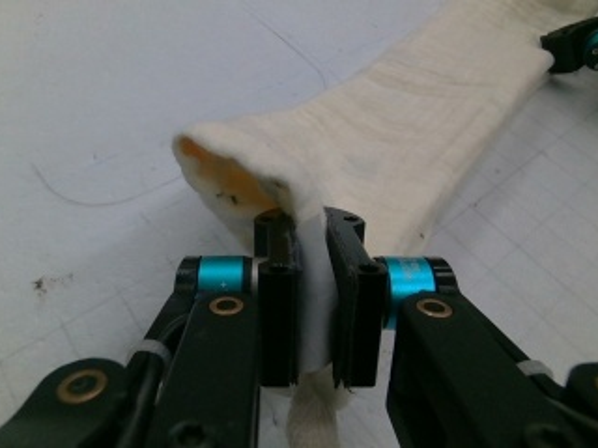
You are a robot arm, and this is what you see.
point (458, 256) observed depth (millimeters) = 166
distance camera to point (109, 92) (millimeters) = 187
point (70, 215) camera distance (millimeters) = 148
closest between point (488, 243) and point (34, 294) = point (34, 294)
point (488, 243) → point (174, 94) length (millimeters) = 156
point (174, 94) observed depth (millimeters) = 193
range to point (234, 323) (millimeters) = 64
